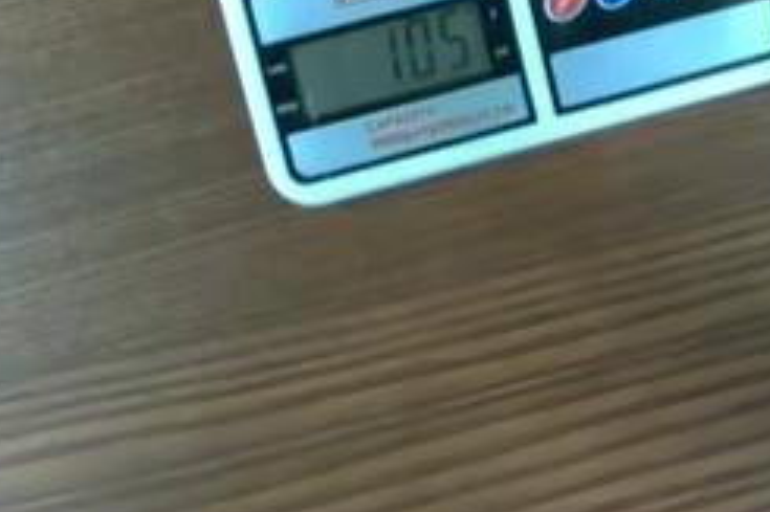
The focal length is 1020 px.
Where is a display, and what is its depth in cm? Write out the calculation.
Pixel: (413, 54)
Edges: (300, 84), (483, 37)
Size in pixels = √((483 - 300)² + (84 - 37)²) = 189 px
Actual size ≈ 5.0 cm
Distance = focal length × actual size / size in pixels = 1020 × 5.0 / 189 = 27.0 cm
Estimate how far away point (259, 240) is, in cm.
28.6
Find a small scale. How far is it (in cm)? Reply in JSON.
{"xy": [488, 4], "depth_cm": 27.2}
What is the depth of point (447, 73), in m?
0.272
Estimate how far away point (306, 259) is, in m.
0.287
